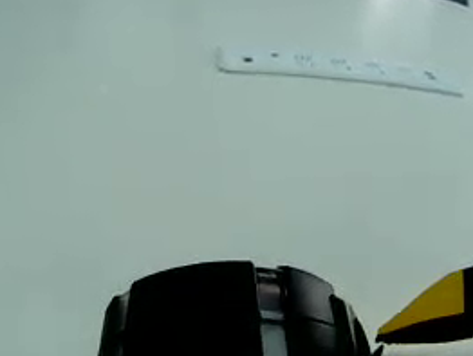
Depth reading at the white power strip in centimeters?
37.9

